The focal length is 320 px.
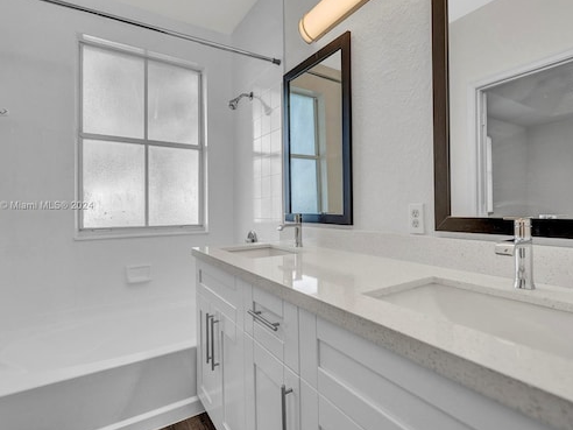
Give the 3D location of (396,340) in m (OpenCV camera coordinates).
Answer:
(0.18, 0.20, 0.51)

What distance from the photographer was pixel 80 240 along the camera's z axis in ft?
7.73

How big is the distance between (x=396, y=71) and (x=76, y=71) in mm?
2210

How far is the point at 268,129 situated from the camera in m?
2.25

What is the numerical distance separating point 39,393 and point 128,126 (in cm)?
180

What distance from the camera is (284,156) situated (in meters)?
2.01

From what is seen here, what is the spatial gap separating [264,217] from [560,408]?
6.78 feet

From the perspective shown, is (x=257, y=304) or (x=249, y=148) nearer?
(x=257, y=304)

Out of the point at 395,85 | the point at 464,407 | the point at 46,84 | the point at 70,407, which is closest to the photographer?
the point at 464,407

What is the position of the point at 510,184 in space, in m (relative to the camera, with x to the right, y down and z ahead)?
(0.64, -0.09, 0.86)

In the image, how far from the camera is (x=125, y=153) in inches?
100

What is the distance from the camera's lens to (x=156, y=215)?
2.67 meters

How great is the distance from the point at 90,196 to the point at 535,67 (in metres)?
2.62

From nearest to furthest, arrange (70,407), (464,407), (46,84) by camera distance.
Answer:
(464,407), (70,407), (46,84)

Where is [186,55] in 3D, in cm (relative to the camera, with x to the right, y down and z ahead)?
(-79, -129, 266)

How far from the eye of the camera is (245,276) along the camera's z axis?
1.08 m

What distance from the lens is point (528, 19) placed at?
0.81 meters

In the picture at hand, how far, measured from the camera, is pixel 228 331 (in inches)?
50.2

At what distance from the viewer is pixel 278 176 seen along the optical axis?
2145mm

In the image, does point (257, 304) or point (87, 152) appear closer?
point (257, 304)

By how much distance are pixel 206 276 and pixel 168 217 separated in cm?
136

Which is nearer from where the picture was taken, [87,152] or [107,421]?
[107,421]

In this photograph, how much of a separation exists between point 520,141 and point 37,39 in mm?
2783
